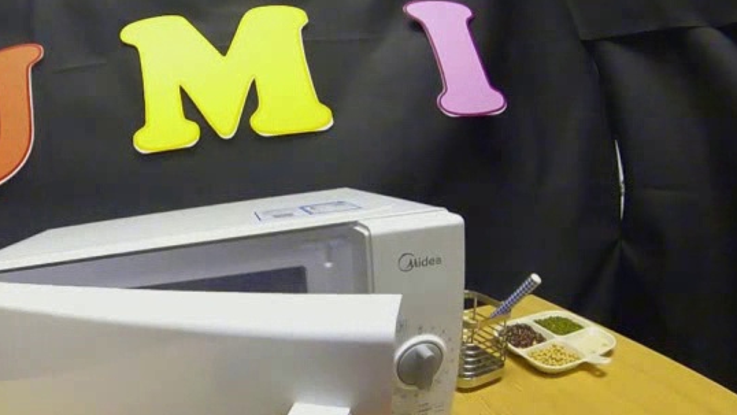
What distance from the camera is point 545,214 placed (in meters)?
0.892

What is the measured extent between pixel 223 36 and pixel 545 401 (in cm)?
78.3

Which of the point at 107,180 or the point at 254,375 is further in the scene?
the point at 107,180

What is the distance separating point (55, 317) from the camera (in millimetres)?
137

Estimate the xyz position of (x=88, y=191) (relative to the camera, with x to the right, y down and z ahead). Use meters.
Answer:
(-0.452, -0.044, 0.611)

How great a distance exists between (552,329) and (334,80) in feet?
1.933

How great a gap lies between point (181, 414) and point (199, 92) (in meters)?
0.674

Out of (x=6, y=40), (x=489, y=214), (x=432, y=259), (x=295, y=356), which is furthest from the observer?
(x=489, y=214)

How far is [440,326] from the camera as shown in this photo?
30.3 cm

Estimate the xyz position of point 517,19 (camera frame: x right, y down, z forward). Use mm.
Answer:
(368, -473, 870)

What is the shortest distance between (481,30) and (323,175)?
503mm

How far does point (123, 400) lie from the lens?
0.137m

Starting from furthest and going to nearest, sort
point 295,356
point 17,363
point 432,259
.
point 432,259, point 17,363, point 295,356

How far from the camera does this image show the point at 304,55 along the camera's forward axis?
2.498 ft

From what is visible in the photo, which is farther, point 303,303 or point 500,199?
point 500,199

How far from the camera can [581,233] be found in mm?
919

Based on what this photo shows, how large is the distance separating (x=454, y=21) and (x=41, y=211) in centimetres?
89.1

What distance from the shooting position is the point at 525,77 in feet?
2.871

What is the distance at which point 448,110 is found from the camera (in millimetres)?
838

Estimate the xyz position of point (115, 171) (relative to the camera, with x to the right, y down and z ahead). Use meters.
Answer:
(-0.407, -0.078, 0.632)

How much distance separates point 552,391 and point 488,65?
69.8cm

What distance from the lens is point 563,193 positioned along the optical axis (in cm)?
90.0

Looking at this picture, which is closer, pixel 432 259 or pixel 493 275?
pixel 432 259
